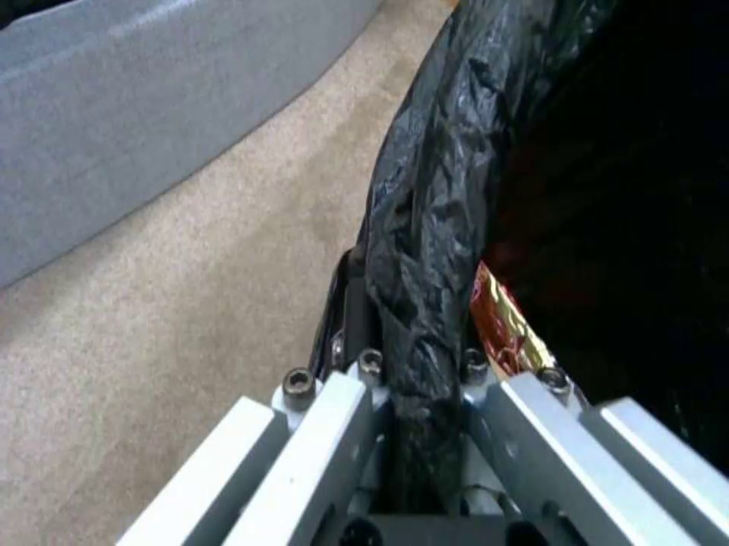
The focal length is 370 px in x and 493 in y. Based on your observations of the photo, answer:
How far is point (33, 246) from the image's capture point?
1.312 feet

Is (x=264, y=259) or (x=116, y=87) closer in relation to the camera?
(x=116, y=87)

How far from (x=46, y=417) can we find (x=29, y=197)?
0.167m

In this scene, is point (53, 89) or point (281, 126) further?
point (281, 126)

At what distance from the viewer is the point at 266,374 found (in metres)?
0.421

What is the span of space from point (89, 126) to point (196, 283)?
6.43 inches

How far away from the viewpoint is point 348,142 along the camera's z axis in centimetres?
58.7

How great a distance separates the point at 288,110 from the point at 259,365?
12.59 inches

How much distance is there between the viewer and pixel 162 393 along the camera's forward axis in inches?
15.57

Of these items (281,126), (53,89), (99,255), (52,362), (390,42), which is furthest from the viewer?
(390,42)

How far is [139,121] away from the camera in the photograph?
0.412 m

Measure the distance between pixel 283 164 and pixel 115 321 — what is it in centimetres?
26.4

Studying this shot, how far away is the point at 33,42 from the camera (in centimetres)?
31.6

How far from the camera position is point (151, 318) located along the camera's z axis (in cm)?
42.6

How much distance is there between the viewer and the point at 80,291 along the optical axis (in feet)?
1.390

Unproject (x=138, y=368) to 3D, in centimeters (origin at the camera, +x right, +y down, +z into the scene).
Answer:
(-24.5, 7.7, 40.1)

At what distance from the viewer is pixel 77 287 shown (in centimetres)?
42.5

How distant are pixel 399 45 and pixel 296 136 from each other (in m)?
0.276

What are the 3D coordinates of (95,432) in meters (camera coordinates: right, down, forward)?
(-0.271, 0.120, 0.370)

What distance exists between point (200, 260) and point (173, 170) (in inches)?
3.97

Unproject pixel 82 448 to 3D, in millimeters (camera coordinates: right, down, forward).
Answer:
(-278, 130, 363)

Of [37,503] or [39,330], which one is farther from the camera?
[39,330]

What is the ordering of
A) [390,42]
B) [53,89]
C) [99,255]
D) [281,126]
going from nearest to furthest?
[53,89] → [99,255] → [281,126] → [390,42]
